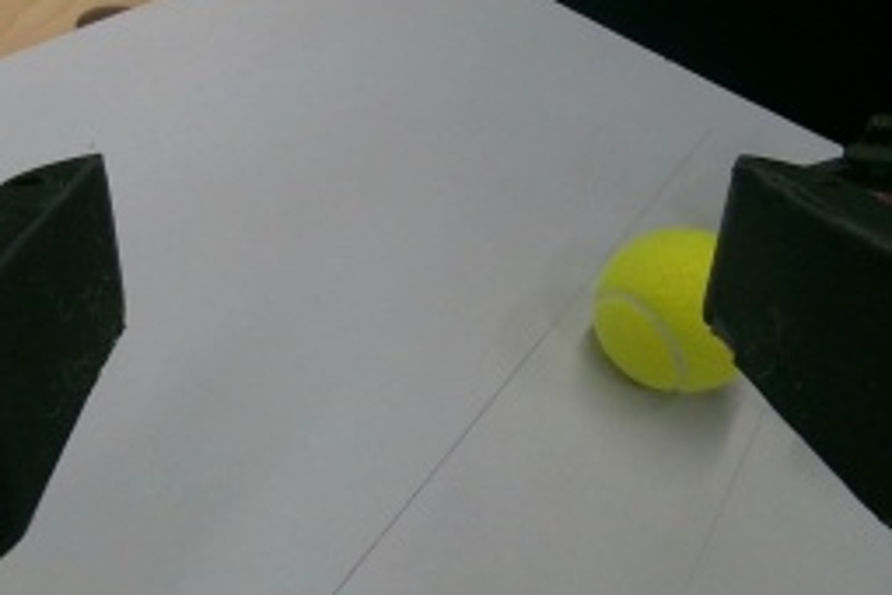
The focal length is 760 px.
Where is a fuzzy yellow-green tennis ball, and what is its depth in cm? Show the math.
Position in the image: (659, 341)
Edges: (647, 231), (672, 390)
Span in pixels = √((672 - 647)² + (390 - 231)²) = 161 px
True span ≈ 6.3 cm
Distance = focal length · true span / span in pixels = 760 · 6.3 / 161 = 29.7 cm
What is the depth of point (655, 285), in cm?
28.2
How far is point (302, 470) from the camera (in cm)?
26.2
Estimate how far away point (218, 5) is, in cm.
46.3
